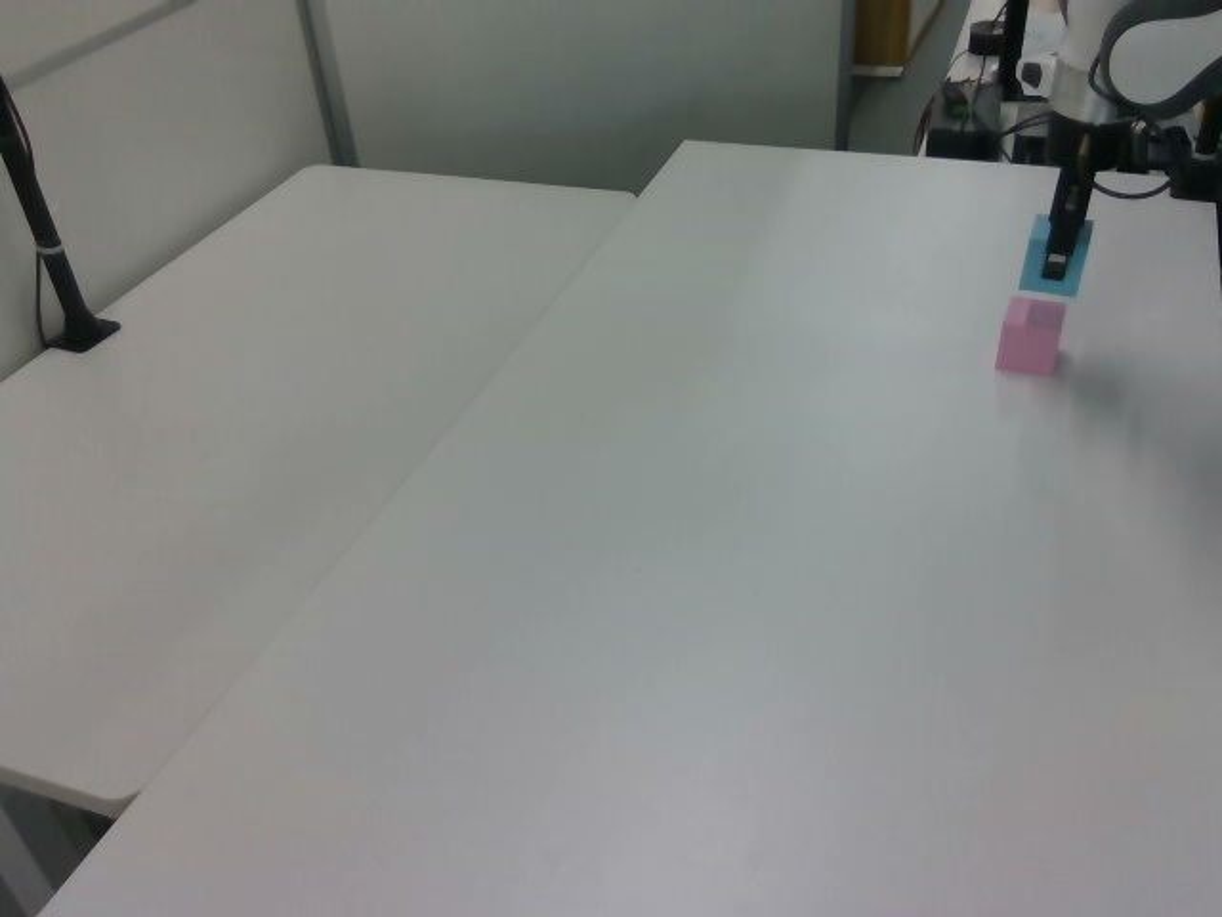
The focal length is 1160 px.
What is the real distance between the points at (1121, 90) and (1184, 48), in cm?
5.9
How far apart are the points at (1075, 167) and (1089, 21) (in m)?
0.143
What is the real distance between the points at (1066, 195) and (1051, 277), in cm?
9.6
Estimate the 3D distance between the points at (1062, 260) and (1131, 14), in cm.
29.8
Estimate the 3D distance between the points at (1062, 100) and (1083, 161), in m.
0.065
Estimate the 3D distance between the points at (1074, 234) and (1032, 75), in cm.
16.4
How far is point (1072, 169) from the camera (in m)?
1.151
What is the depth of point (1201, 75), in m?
0.940
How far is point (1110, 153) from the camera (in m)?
1.137
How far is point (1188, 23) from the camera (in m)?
0.929
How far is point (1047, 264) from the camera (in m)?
1.227
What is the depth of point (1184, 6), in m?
0.930
